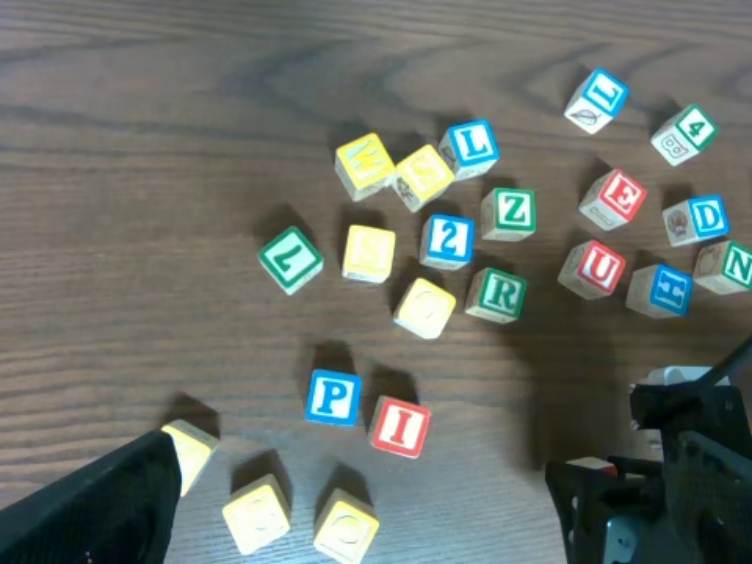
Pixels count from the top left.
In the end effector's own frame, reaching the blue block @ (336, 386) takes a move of 4.9 centimetres to the left, 12.1 centimetres down and 18.0 centimetres forward.
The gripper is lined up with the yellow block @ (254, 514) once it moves 9.3 centimetres to the left and 17.6 centimetres down.
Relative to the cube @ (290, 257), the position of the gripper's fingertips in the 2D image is lower.
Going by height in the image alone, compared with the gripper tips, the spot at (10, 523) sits lower.
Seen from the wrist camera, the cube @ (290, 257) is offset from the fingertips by 7.9 centimetres to the left.
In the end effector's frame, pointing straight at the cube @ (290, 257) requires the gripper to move down.
